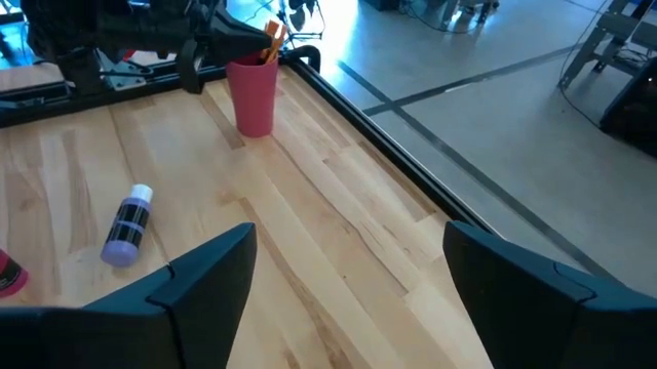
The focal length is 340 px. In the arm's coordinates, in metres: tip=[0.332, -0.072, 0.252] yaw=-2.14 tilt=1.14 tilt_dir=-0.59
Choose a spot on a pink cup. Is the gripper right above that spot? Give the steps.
Pink cup: pixel (254, 94)
Where the gripper would land: below the picture
Offset right in the picture ~ -0.109 m
Offset up in the picture ~ 0.360 m
Picture right, in the arm's axes = (cos(yaw), sin(yaw)) = (cos(-2.14), sin(-2.14)) = (-0.539, -0.842)
Picture up, in the arm's axes = (-sin(yaw), cos(yaw)) = (0.842, -0.539)
Move = offset right * picture right + offset up * picture up = -0.109 * (-0.539, -0.842) + 0.360 * (0.842, -0.539) = (0.362, -0.102) m
Goal = tip + move = (0.332, -0.072) + (0.362, -0.102) = (0.694, -0.174) m
Distance to move = sqrt(0.362**2 + (-0.102)**2) = 0.376 m
Lined up (within 0.02 m)? 0.376 >= 0.02, so no
